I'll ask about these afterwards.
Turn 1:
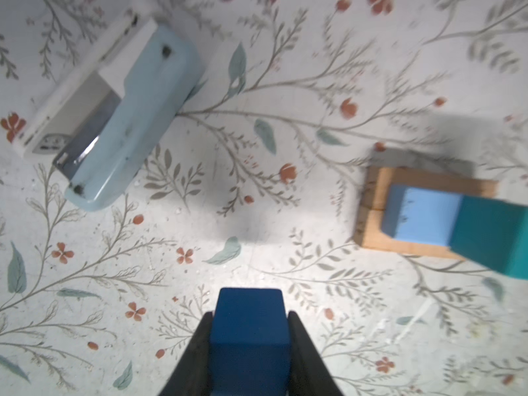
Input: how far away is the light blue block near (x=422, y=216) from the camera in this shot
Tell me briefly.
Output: Somewhere near 130 mm.
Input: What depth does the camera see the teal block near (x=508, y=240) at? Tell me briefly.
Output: Around 108 mm.
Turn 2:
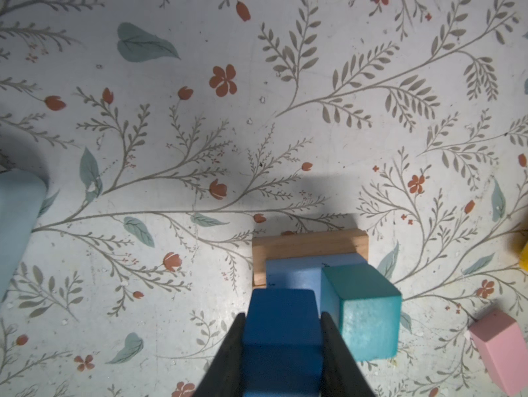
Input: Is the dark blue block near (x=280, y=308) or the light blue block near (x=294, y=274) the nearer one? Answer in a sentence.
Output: The dark blue block is nearer the lens.
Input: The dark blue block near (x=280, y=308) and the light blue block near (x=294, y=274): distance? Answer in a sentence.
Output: It's about 31 mm.
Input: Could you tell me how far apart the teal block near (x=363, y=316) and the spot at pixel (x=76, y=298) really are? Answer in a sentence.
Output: I'd say 172 mm.
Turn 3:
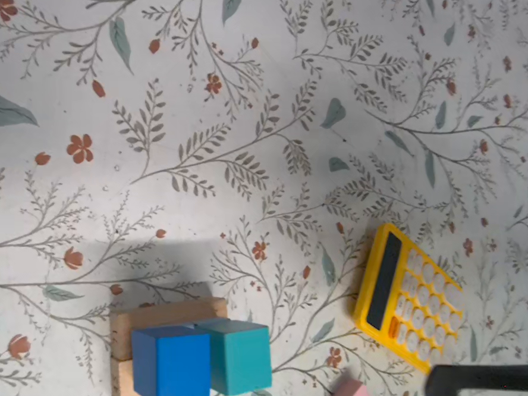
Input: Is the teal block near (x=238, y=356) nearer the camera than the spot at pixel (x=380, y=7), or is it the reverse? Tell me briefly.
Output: Should be the teal block near (x=238, y=356).
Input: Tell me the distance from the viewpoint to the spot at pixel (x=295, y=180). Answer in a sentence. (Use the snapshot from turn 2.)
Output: The depth is 145 mm.
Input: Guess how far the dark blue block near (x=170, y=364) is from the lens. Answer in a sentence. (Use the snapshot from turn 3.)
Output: It's about 177 mm away.
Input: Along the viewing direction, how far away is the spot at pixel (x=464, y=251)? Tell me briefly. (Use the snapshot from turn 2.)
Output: About 158 mm.
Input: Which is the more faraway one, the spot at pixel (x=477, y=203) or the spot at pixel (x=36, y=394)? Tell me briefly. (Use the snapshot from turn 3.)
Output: The spot at pixel (x=477, y=203), I'd say.
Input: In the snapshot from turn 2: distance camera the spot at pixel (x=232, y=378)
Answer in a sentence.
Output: That's 68 mm.
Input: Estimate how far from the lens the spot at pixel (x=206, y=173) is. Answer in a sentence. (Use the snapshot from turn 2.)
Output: It's 142 mm away.
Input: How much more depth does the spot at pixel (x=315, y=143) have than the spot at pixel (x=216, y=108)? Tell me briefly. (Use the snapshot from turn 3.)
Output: 60 mm behind.
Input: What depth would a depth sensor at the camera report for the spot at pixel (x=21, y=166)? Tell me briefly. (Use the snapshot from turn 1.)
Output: Somewhere near 132 mm.
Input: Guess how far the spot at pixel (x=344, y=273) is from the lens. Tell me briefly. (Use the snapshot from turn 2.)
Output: 116 mm or so.
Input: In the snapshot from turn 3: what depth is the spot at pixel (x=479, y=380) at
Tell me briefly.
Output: About 216 mm.
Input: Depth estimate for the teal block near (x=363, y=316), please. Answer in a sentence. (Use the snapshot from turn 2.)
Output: The depth is 96 mm.
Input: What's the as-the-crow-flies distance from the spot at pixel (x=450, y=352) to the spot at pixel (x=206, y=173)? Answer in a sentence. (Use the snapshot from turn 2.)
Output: The distance is about 235 mm.
